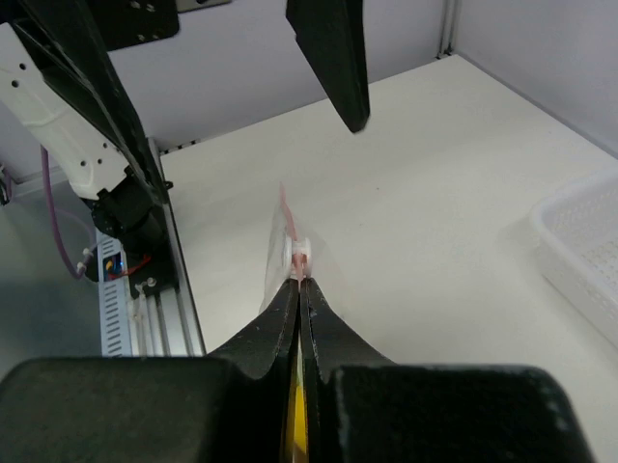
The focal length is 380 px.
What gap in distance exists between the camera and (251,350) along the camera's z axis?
8.0 cm

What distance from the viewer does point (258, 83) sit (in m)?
0.814

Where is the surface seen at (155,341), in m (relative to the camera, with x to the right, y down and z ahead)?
(-0.205, 0.144, 0.504)

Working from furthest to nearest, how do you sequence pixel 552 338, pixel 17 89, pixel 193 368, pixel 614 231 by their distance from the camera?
pixel 614 231
pixel 552 338
pixel 17 89
pixel 193 368

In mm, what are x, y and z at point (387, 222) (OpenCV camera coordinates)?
(122, -19, 586)

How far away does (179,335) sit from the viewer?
1.664 ft

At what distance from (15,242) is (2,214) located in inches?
3.96

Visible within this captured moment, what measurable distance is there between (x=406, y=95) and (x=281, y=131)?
0.274 metres

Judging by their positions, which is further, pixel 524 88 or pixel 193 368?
pixel 524 88

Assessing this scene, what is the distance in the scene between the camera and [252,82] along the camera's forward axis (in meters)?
0.808

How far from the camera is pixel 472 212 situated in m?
0.577

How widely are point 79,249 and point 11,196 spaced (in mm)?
252

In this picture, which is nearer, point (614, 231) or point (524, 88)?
point (614, 231)

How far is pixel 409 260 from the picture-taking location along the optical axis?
537 mm

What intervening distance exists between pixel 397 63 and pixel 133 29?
86.9cm

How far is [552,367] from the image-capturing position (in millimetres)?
424

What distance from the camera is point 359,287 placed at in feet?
1.707

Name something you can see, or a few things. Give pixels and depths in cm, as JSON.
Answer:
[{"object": "white slider", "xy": [298, 256], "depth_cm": 14.3}]
